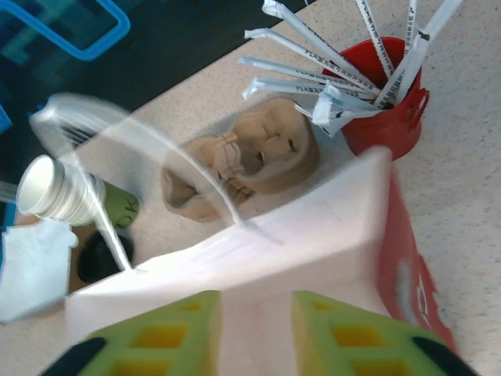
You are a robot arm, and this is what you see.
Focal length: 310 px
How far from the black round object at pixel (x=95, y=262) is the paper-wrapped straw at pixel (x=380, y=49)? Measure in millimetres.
540 mm
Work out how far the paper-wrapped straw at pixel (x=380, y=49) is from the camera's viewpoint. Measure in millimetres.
308 mm
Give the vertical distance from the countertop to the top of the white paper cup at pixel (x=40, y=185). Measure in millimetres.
178 mm
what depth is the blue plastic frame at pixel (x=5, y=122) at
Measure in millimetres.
659 mm
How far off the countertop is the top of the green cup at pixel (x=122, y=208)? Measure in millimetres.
85 mm
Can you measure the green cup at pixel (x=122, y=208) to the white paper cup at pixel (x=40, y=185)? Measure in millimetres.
125 mm
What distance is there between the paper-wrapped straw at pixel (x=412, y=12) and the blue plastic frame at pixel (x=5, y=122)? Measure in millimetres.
782 mm
